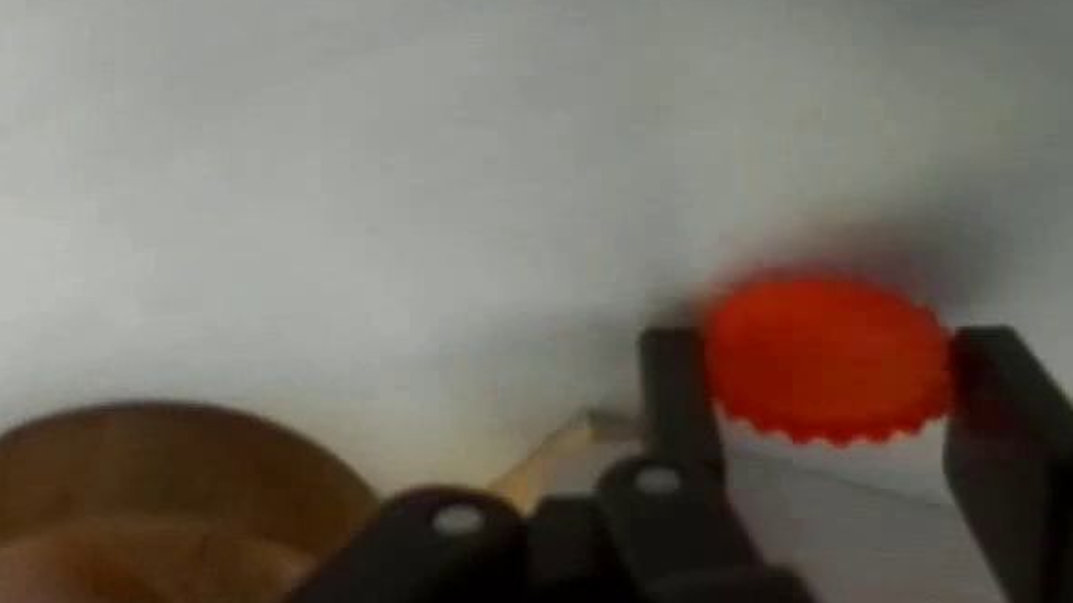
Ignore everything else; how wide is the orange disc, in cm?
2.0
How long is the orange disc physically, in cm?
2.9
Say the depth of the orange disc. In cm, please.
16.2
